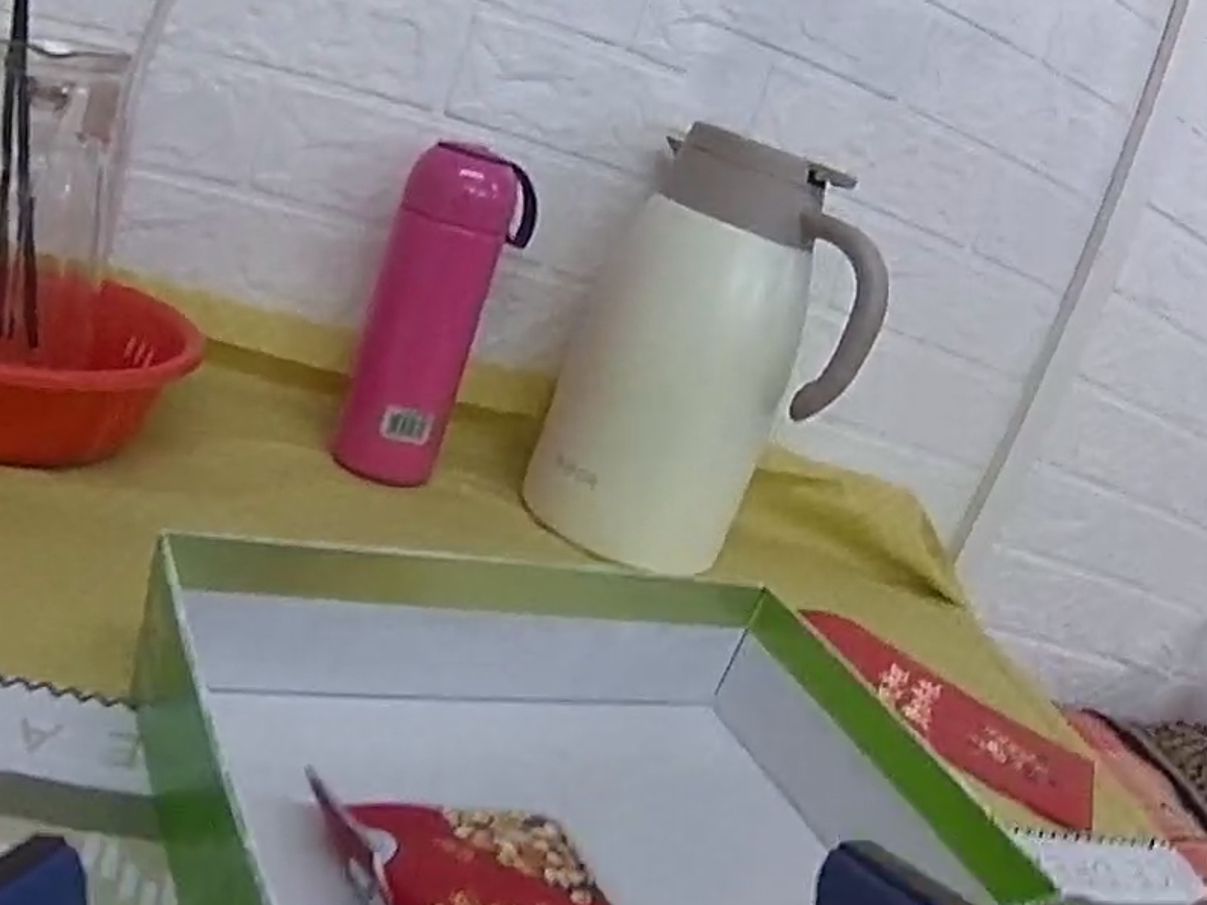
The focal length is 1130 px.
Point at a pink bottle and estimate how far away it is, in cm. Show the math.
Location: (466, 199)
Edges: (378, 481), (487, 154)
Size in pixels = sqrt((487 - 378)**2 + (481 - 154)**2) = 345 px
Real size ~ 20.1 cm
Distance = focal length * real size / size in pixels = 1130 * 20.1 / 345 = 65.8 cm
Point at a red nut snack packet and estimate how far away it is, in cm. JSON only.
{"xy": [490, 904], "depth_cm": 34.9}
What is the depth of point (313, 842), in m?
0.376
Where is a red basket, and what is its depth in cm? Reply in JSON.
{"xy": [2, 411], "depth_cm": 51.0}
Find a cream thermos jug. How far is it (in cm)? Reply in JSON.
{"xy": [684, 349], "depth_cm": 62.1}
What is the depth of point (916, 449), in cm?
80.6
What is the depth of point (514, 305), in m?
0.711
